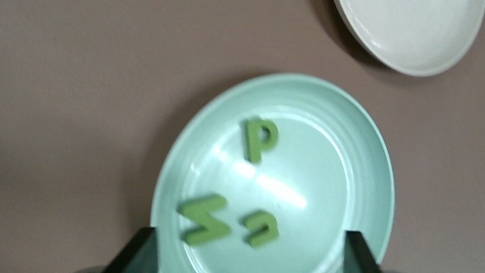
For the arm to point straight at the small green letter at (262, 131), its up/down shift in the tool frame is 4cm up.
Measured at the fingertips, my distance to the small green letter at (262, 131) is 12cm.
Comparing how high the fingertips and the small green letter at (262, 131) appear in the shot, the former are lower.
